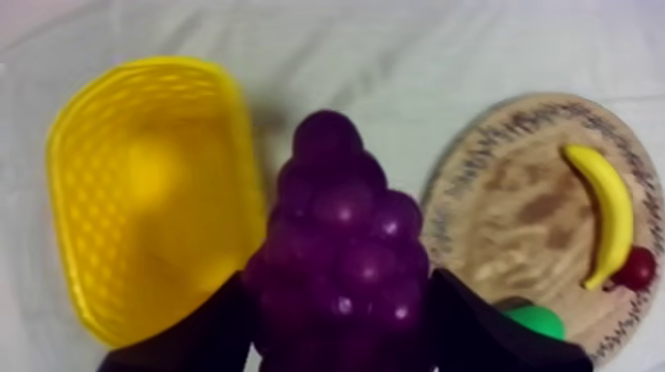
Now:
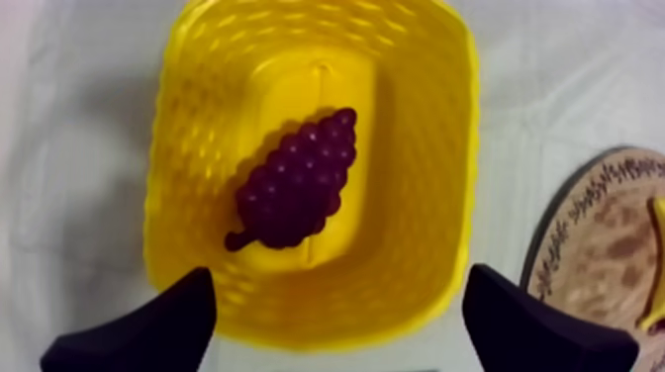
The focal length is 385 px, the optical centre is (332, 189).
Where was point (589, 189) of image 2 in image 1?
[468, 160]
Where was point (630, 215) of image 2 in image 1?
[539, 171]
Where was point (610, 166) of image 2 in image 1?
[490, 129]
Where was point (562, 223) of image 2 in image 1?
[442, 204]
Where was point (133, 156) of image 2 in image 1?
hidden
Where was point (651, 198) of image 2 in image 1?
[562, 146]
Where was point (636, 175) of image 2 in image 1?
[533, 127]
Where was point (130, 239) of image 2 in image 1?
hidden
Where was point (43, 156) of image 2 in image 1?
[21, 250]
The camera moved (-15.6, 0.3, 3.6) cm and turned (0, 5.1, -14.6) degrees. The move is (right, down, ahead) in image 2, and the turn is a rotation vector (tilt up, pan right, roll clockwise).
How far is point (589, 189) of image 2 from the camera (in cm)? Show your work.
In image 1: (468, 160)
Lens distortion: too large to triangulate
Estimated depth ≈ 31.9 cm
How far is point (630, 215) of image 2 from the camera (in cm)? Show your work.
In image 1: (539, 171)
Lens distortion: too large to triangulate
Estimated depth ≈ 32.8 cm
